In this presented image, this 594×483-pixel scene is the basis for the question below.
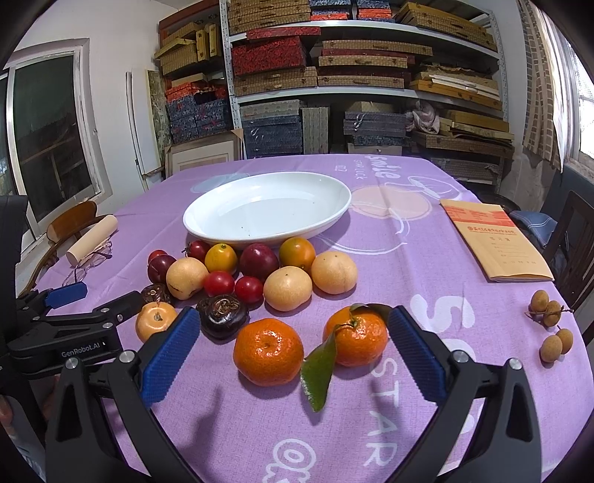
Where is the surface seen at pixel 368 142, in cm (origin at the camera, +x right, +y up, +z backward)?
(46.4, 62.8, -125.3)

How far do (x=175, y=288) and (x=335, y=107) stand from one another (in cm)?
149.0

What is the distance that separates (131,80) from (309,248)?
1.77 m

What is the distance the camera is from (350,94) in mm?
1200

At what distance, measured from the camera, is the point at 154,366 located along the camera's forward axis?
0.06m

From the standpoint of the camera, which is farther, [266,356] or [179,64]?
[179,64]

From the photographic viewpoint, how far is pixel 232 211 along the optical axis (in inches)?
15.10

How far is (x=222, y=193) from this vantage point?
40.8 centimetres

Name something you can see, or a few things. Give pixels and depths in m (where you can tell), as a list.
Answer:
- orange-green tomato (297, 253): 0.224 m
- green leaf (317, 368): 0.118 m
- bench (427, 268): 0.227 m
- tan envelope (494, 240)
- white plate (327, 216)
- yellow tomato (221, 257): 0.228 m

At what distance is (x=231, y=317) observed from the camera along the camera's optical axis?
0.18m

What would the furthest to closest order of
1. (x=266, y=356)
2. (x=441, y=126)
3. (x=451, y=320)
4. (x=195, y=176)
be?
1. (x=441, y=126)
2. (x=195, y=176)
3. (x=451, y=320)
4. (x=266, y=356)

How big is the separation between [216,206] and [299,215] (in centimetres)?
15.5

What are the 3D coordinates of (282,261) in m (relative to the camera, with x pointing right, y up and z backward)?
(-0.011, -0.017, -0.231)

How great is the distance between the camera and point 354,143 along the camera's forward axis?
50.09 inches

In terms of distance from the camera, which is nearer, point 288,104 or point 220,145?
point 288,104

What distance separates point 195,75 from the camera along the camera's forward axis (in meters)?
1.27

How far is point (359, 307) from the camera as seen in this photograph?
0.495ft

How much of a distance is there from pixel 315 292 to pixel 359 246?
9.5cm
